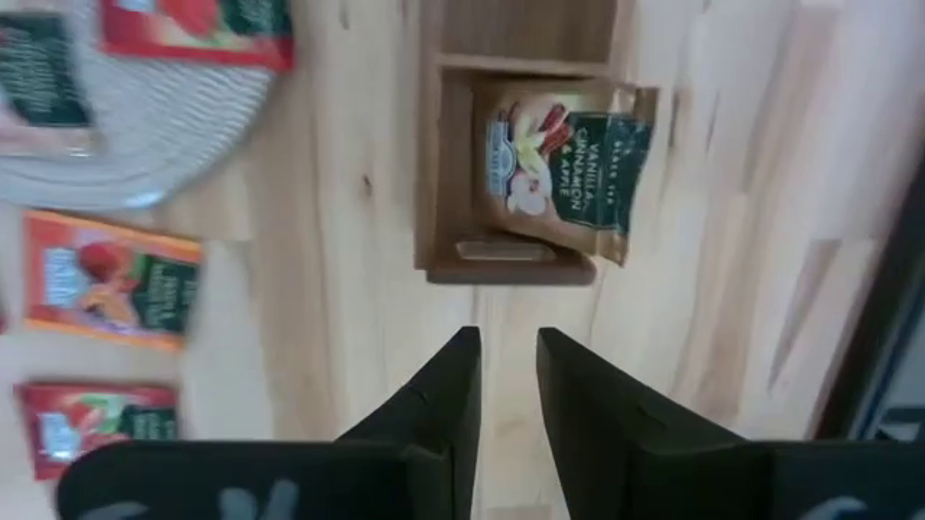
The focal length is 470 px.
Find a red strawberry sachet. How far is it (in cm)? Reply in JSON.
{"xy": [226, 31], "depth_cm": 18.9}
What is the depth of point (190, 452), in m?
0.036
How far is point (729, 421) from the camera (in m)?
0.311
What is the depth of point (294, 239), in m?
0.235
